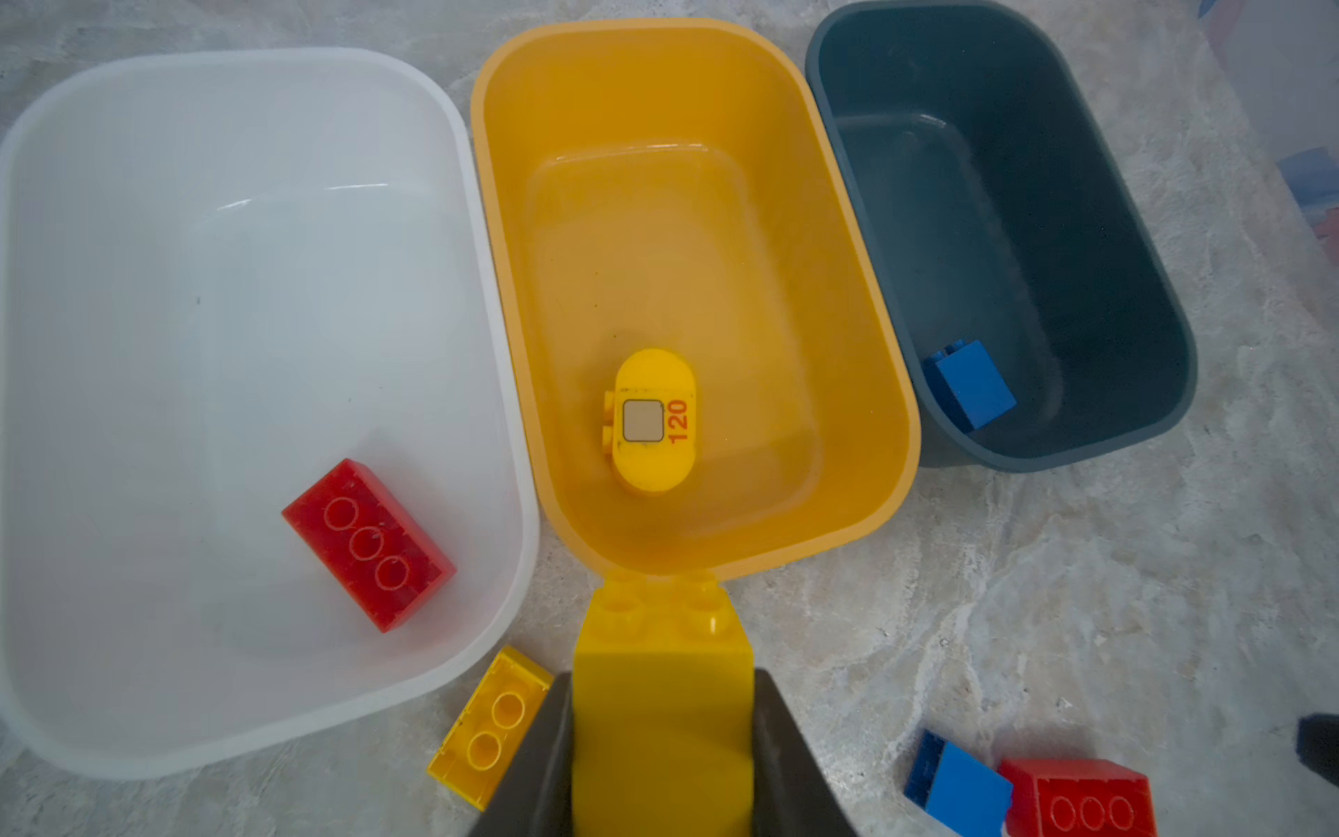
Operator: On the screen, to get to the long red lego at 351,521, which vertical direction does the yellow lego at 476,754 need to take?
(a) down
(b) up
Robot: (b)
Operator: select left or right: which way must the long red lego at 351,521 move to be horizontally centred in the image?
(a) left
(b) right
Robot: (b)
